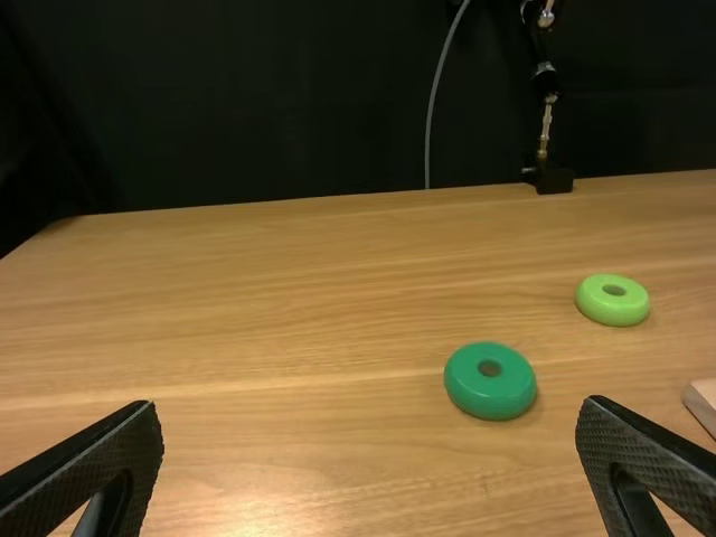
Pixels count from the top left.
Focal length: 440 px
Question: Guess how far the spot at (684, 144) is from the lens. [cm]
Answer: 71.1cm

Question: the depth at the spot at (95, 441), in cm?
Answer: 6.8cm

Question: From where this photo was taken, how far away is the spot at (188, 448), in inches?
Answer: 10.5in

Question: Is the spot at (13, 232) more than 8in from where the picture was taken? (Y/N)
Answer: Y

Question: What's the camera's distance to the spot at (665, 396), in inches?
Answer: 10.9in

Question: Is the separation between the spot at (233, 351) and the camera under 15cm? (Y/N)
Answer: N

